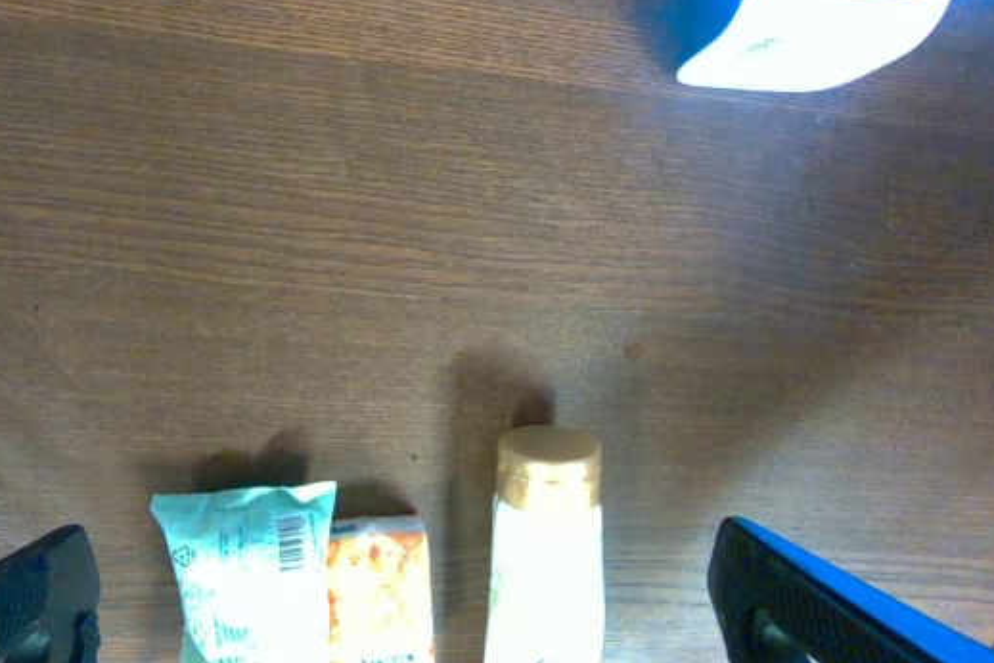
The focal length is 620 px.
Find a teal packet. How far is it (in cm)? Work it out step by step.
Location: (246, 535)
Endpoints: (179, 580), (326, 580)
Size in pixels = 326 − 179 = 147 px
True size ≈ 6.4 cm
Distance = focal length × true size ÷ size in pixels = 620 × 6.4 ÷ 147 = 27.0 cm
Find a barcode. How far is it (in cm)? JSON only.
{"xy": [288, 524], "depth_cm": 27.6}
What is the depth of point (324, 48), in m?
0.276
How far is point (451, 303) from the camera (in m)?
0.302
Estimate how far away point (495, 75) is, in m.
0.288
